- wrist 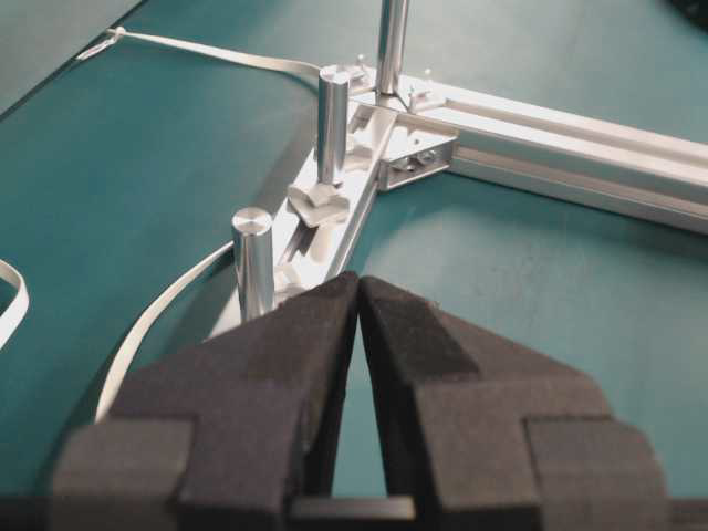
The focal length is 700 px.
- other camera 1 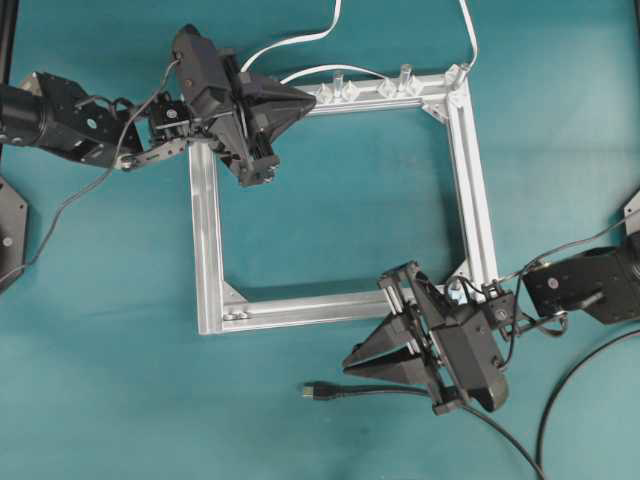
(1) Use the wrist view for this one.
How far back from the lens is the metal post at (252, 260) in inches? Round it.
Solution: 8 in, roughly.
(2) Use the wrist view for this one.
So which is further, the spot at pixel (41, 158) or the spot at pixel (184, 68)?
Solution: It would be the spot at pixel (184, 68).
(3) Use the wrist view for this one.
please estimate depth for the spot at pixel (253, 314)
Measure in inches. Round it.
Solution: It's 9 in away.
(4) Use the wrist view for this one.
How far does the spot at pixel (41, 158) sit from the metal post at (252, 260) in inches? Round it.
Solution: Best guess: 7 in.
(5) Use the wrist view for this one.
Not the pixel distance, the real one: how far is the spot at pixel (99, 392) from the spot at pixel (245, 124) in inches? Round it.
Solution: They're about 11 in apart.
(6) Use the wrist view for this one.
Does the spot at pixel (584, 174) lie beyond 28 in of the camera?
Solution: No
